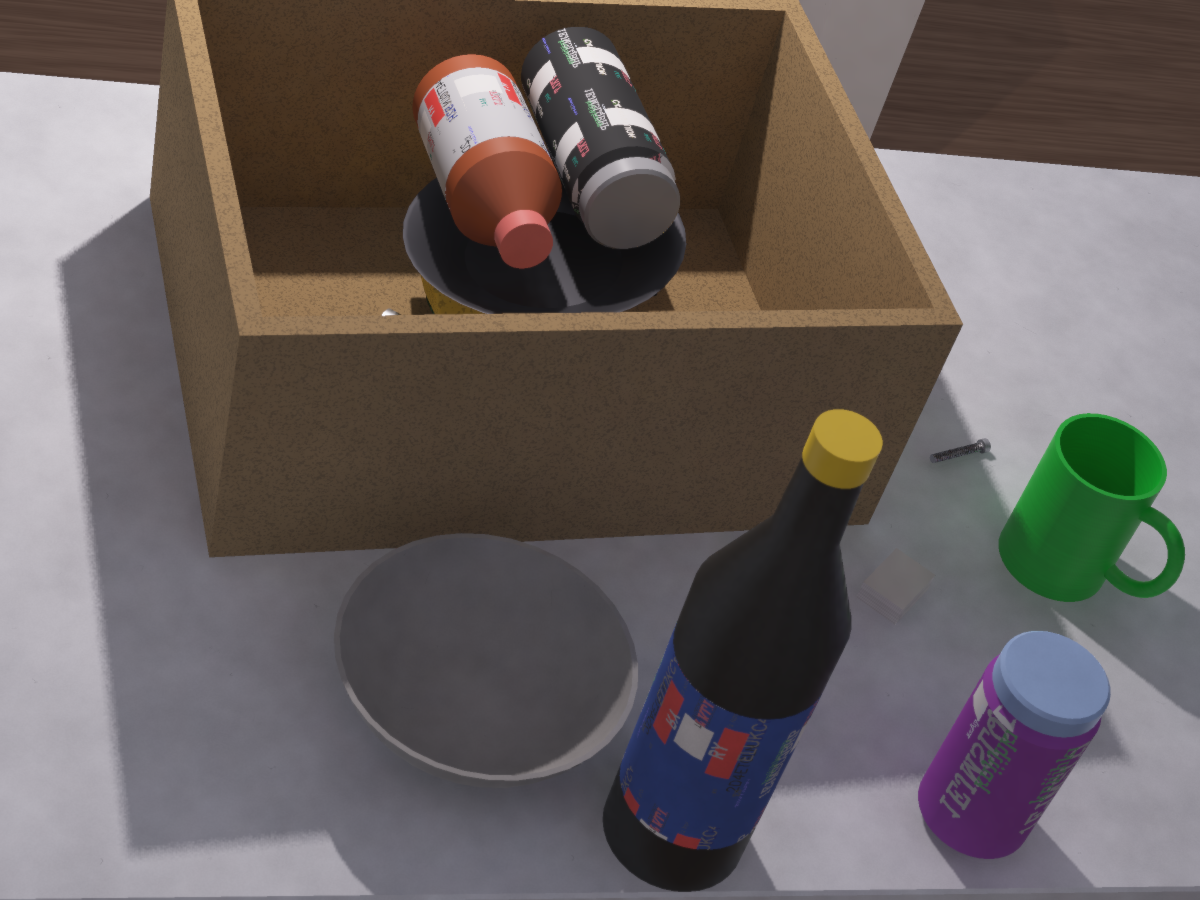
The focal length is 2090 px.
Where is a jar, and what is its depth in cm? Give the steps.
Location: (600, 138)
Edges: (553, 160), (647, 115)
Size in pixels = sqrt((647 - 553)^2 + (160 - 115)^2) = 104 px
Real size ≈ 6.0 cm
Distance = focal length * real size / size in pixels = 2090 * 6.0 / 104 = 120.6 cm
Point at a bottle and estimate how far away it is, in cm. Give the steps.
Location: (742, 674)
Edges: (680, 613), (826, 683)
Size in pixels = sqrt((826 - 680)^2 + (683 - 613)^2) = 162 px
Real size ≈ 7.4 cm
Distance = focal length * real size / size in pixels = 2090 * 7.4 / 162 = 95.5 cm
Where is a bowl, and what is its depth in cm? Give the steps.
Location: (485, 659)
Edges: (336, 660), (636, 660)
Size in pixels = 636 - 336 = 300 px
Real size ≈ 15.7 cm
Distance = focal length * real size / size in pixels = 2090 * 15.7 / 300 = 109.4 cm
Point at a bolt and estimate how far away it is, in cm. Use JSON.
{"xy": [962, 451], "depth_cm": 133.1}
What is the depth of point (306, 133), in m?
1.312
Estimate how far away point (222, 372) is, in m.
1.080
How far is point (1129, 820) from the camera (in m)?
1.163
